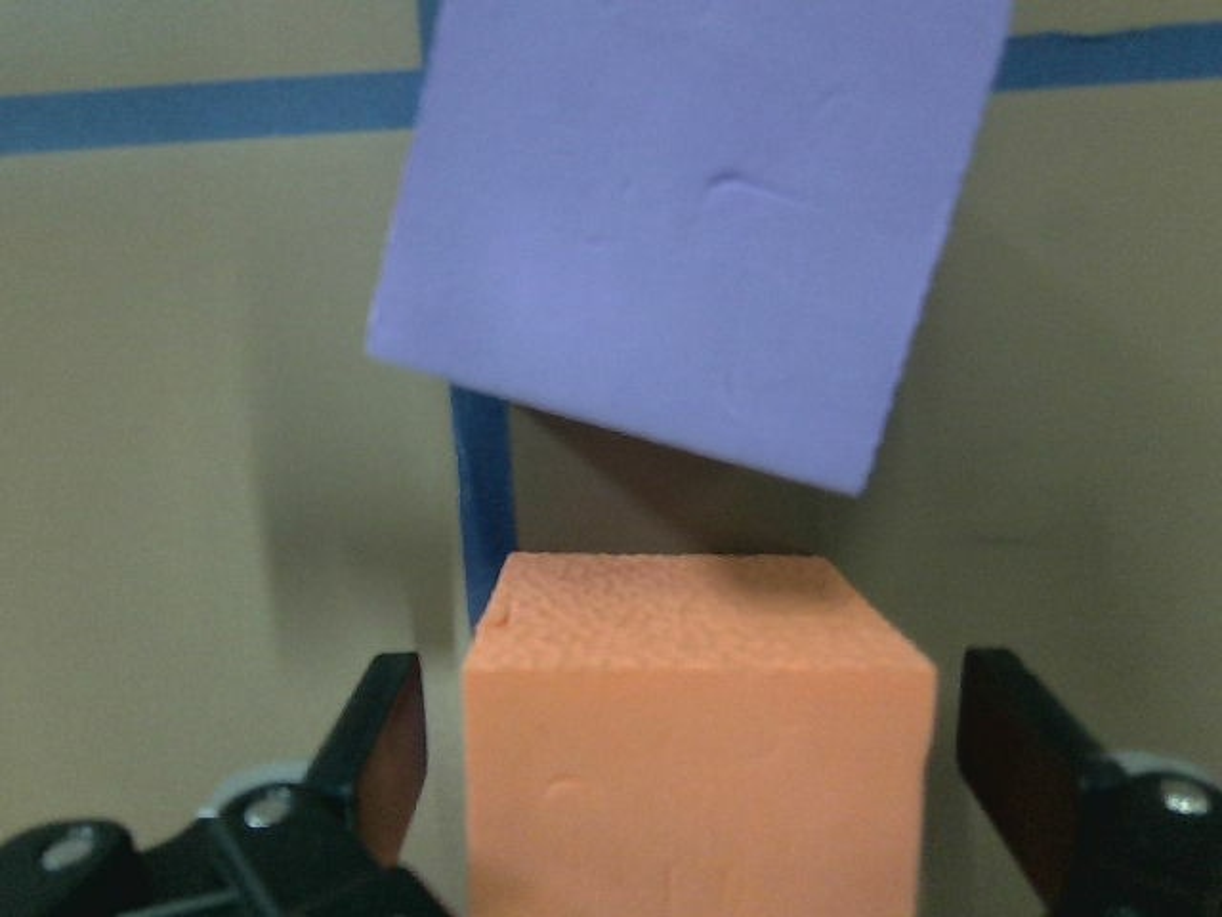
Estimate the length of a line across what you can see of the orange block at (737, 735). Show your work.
Actual size ≈ 5.8 cm
Edges: (466, 735), (930, 735)
Size in pixels = 930 − 466 = 464 px
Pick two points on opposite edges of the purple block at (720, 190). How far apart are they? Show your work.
Actual size ≈ 5.8 cm
Edges: (423, 109), (938, 250)
Size in pixels = √((938 − 423)² + (250 − 109)²) = 534 px
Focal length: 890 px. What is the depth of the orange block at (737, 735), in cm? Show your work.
Distance from the camera = focal length × actual size / size in pixels = 890 × 5.8 / 464 = 11.1 cm
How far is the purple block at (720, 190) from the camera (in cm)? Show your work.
Distance from the camera = focal length × actual size / size in pixels = 890 × 5.8 / 534 = 9.7 cm
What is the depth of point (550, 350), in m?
0.099
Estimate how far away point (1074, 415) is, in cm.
16.6
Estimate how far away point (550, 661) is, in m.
0.112
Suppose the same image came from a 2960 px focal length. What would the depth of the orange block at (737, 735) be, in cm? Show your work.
Distance from the camera = focal length × actual size / size in pixels = 2960 × 5.8 / 464 = 37.0 cm
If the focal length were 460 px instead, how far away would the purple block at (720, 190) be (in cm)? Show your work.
Distance from the camera = focal length × actual size / size in pixels = 460 × 5.8 / 534 = 5.0 cm
